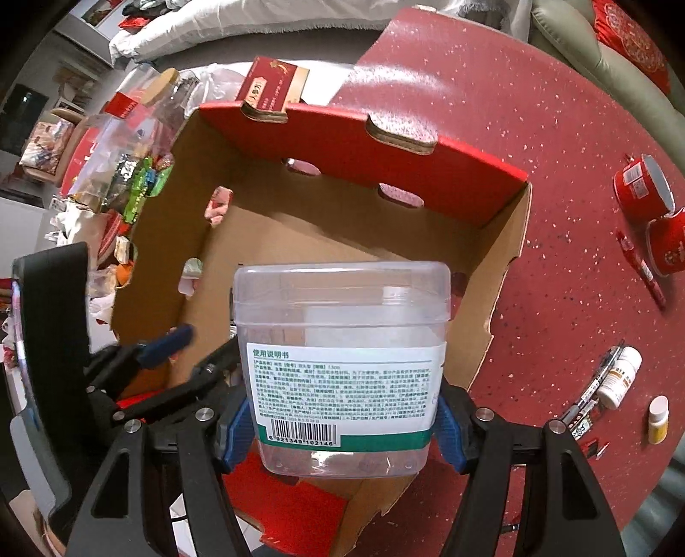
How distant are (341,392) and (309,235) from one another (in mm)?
155

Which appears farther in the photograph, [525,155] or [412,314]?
[525,155]

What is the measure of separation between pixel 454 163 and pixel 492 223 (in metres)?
0.058

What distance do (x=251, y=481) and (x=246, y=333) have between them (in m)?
0.184

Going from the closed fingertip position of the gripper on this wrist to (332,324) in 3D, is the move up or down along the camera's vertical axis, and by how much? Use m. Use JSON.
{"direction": "up", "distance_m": 0.027}

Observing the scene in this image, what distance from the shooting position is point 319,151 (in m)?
0.172

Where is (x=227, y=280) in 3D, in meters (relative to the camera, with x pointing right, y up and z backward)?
(-0.106, 0.011, -0.224)

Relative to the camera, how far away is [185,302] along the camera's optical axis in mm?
234

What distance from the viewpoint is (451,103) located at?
0.638 ft

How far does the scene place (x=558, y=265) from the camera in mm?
171

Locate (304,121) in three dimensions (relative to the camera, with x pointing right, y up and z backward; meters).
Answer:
(-0.025, 0.106, -0.137)

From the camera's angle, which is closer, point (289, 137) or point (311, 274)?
point (311, 274)

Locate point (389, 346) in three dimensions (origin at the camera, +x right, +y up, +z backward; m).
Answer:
(0.014, -0.016, -0.079)

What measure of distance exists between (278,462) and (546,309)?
8.57 inches

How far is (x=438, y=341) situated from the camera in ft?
0.261

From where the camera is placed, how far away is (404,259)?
196 mm

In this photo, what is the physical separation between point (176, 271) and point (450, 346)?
23.9cm

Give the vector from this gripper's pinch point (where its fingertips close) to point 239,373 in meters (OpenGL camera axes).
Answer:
(-0.062, -0.010, -0.011)

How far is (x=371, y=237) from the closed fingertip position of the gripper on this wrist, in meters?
0.109

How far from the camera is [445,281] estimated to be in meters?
0.080

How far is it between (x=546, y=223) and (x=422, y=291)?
0.187m

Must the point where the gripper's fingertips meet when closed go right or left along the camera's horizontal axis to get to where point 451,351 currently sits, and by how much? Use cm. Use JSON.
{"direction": "right", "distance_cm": 6.4}

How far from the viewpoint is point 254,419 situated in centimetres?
8.6

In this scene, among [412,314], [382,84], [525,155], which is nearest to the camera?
[412,314]

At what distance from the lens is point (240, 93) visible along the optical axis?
36.4 centimetres

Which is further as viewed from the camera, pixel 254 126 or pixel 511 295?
pixel 511 295

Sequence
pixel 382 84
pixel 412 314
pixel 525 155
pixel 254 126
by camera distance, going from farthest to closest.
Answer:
pixel 382 84, pixel 525 155, pixel 254 126, pixel 412 314
